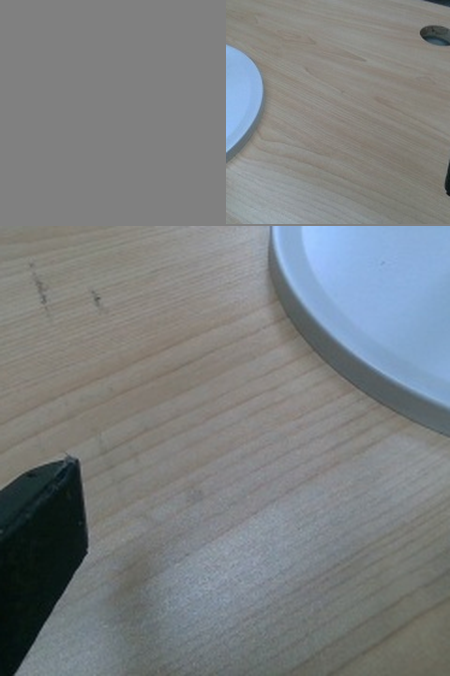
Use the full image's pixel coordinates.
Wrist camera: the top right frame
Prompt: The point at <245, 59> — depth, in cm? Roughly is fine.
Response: I'd estimate 30 cm.

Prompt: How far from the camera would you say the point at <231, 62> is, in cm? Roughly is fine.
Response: It's roughly 30 cm from the lens.

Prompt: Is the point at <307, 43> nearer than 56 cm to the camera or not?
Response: yes

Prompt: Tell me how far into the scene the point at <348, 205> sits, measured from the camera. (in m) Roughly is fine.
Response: The point at <348, 205> sits about 0.21 m away.

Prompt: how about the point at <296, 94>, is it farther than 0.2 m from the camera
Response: yes

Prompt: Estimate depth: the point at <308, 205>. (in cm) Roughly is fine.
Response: It's 21 cm away.

